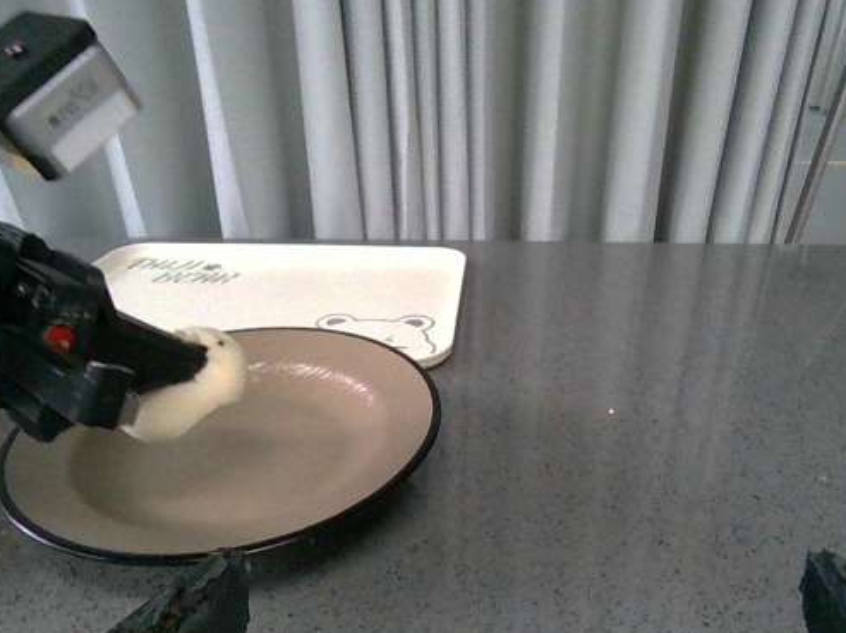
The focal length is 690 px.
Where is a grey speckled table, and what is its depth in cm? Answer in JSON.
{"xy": [678, 428], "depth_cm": 44.3}
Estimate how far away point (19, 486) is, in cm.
31.3
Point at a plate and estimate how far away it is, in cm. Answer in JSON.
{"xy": [320, 462], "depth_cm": 37.7}
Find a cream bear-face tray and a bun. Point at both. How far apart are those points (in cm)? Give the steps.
Cream bear-face tray: at (302, 280), depth ≈ 67.5 cm
Bun: at (189, 391), depth ≈ 33.2 cm
Offset across the image ≈ 12.5 cm
Depth offset = 67.5 − 33.2 = 34.3 cm
Total distance = √(offset across the image² + depth offset²) = √(12.5² + 34.3²) = 36.5 cm
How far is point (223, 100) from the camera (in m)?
0.720
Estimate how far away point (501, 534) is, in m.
0.354
